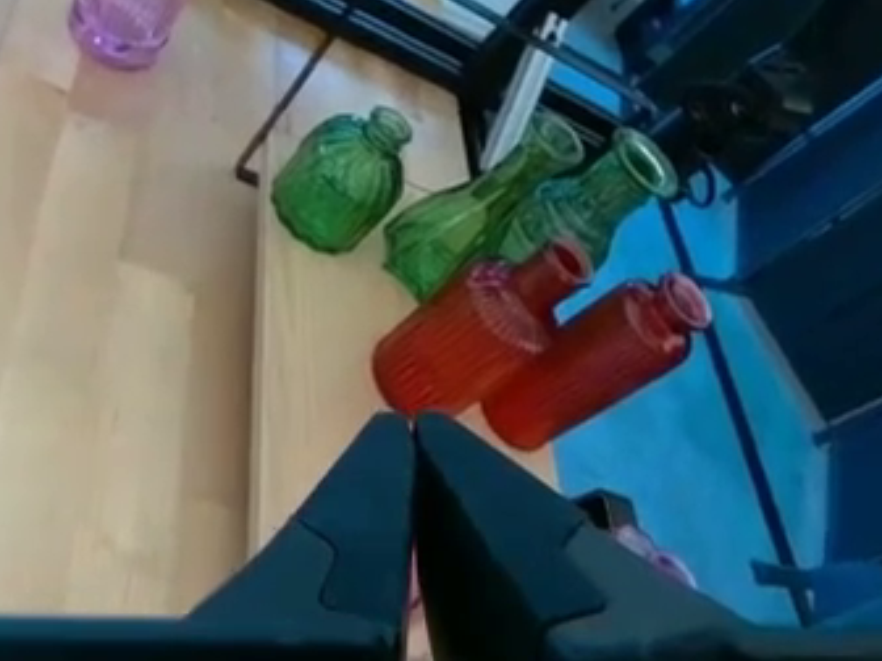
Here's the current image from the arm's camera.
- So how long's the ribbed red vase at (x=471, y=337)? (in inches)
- 3.6 in
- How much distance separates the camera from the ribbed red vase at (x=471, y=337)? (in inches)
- 17.2 in
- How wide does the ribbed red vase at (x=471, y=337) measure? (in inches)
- 2.2 in
